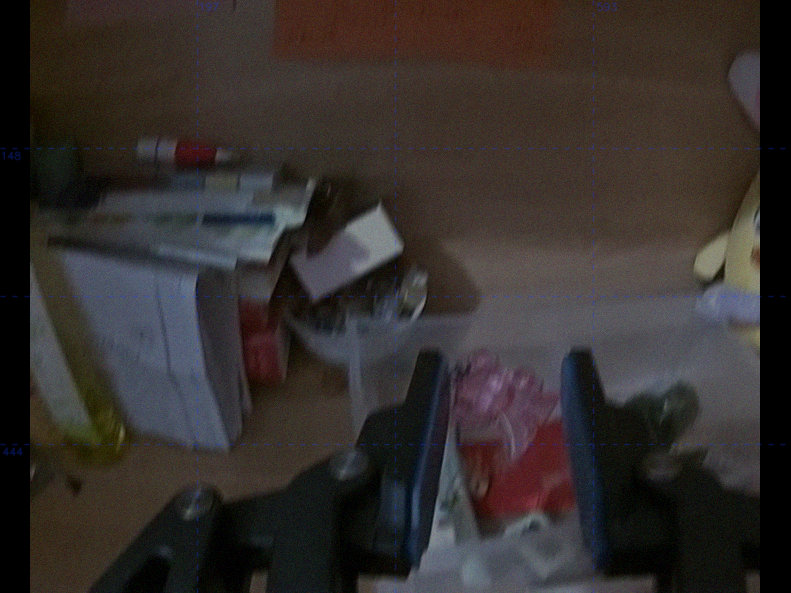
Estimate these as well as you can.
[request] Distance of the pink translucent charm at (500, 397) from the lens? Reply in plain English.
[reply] The camera is 13.4 centimetres from the pink translucent charm at (500, 397).
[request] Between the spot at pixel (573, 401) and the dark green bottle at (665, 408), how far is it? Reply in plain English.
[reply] About 21.8 centimetres.
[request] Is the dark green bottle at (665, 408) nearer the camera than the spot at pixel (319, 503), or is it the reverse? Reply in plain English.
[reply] The spot at pixel (319, 503), by the look of it.
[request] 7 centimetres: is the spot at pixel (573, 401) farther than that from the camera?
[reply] Yes
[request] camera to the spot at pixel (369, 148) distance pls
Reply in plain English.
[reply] The depth is 38.4 centimetres.
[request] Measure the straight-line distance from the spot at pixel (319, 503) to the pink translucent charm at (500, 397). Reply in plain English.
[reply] roughly 7.1 centimetres
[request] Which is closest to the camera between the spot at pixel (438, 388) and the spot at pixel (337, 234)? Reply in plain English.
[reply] That's the spot at pixel (438, 388).
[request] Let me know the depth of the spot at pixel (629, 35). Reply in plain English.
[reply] 33.9 centimetres, roughly.
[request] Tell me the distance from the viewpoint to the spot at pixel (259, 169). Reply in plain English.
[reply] Roughly 35.9 centimetres from the viewpoint.
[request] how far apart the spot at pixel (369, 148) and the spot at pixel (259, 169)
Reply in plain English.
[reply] About 8.6 centimetres apart.
